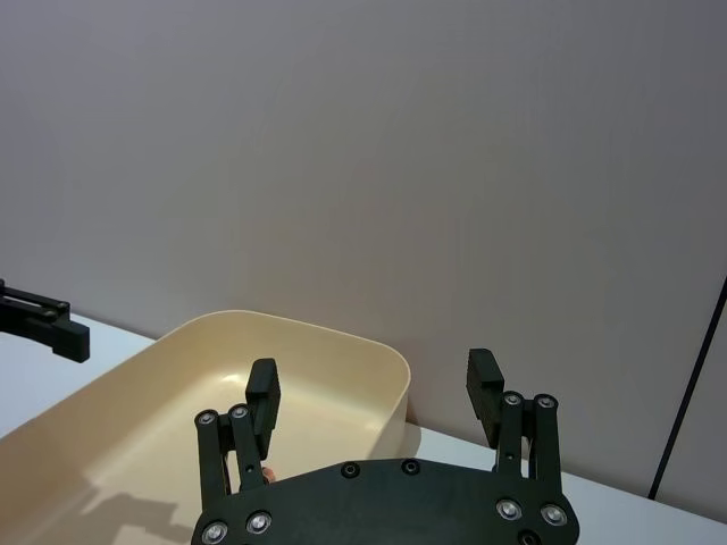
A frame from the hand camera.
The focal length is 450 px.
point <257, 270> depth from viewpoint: 45.1 centimeters
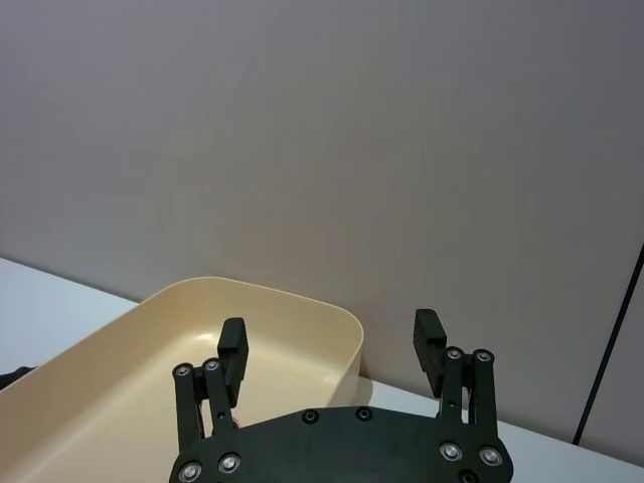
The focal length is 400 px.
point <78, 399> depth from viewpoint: 37.4 centimeters
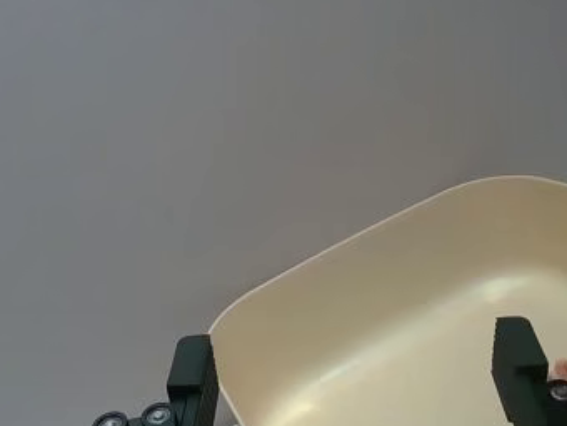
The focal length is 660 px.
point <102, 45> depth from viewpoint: 34.0 centimeters
